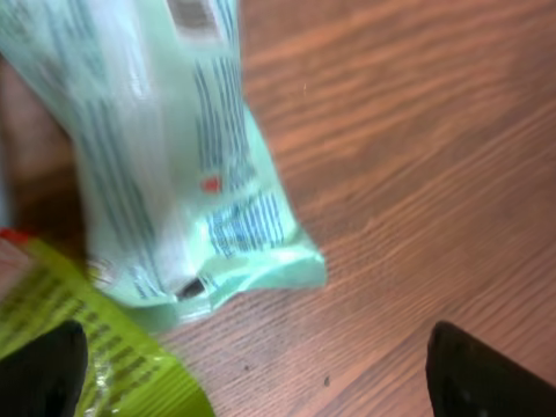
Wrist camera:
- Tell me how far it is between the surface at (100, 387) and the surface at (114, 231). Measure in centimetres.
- approximately 5.0 centimetres
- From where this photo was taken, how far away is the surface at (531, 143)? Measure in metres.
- approximately 0.216 metres
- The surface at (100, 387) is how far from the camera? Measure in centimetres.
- approximately 11.0 centimetres
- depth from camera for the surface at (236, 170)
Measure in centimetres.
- approximately 11.6 centimetres
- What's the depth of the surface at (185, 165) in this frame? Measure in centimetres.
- approximately 10.6 centimetres
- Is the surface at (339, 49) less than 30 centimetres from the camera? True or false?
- true
